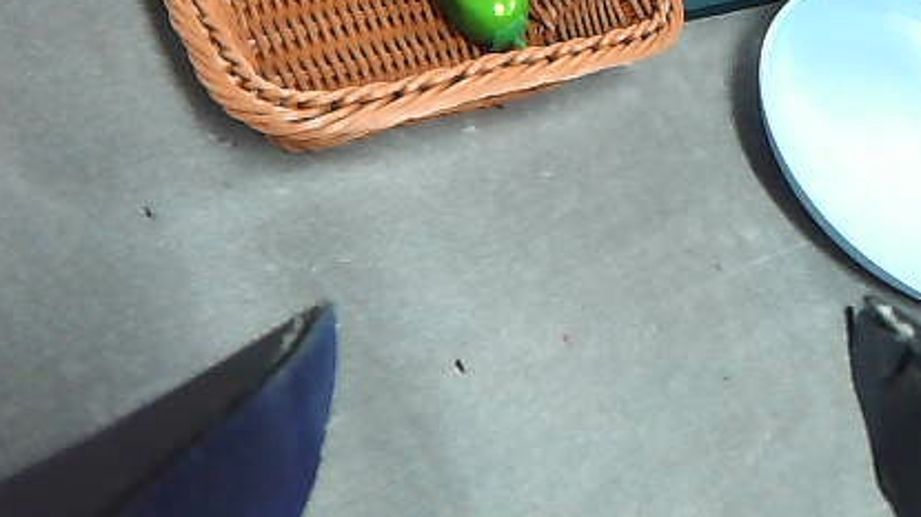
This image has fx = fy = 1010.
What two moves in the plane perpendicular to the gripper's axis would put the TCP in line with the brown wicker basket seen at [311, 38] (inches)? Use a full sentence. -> The in-plane displacement from the gripper axis to the brown wicker basket seen at [311, 38] amounts to 4.6 inches left and 1.5 inches down.
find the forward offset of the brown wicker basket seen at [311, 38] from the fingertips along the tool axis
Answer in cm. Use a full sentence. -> The fingertips would draw even with the brown wicker basket seen at [311, 38] after a forward move of 28.3 centimetres.
